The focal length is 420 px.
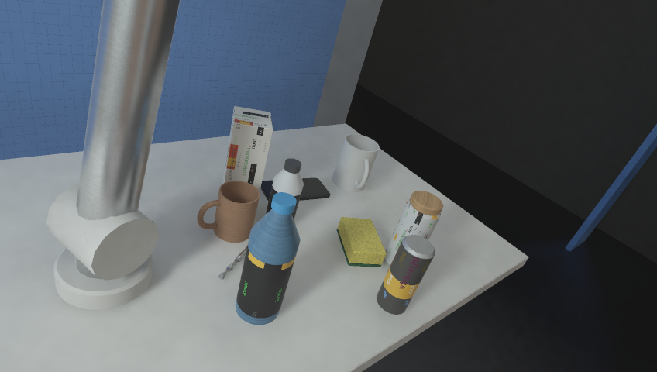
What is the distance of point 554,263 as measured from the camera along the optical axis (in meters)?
2.360

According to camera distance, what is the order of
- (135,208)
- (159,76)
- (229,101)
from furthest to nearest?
(229,101), (135,208), (159,76)

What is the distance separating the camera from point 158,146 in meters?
0.922

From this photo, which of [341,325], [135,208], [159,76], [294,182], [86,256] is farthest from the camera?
[294,182]

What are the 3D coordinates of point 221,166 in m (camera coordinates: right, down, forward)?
(-0.236, -0.044, 0.920)

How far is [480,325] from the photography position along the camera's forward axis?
5.906ft

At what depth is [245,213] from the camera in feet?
2.301

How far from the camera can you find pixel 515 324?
1.861 m

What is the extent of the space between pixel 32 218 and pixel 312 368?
1.621ft

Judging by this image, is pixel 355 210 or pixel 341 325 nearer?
pixel 341 325

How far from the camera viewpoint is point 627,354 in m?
1.888

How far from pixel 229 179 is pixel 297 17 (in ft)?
2.035

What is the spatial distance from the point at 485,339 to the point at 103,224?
1.649 metres

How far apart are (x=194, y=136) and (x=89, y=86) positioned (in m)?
0.299

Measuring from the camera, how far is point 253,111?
74.4 centimetres

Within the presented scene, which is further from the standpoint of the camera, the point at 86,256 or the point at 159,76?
the point at 86,256

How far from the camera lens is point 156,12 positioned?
0.422 metres

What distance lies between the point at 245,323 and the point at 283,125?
85.3 cm

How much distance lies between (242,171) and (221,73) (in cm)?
47.6

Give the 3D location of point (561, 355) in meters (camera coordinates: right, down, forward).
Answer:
(0.989, 0.719, 1.775)

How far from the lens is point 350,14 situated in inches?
99.13

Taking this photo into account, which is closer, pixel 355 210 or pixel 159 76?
pixel 159 76

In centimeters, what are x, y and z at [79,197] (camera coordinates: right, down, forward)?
(-30.3, 1.4, 50.8)
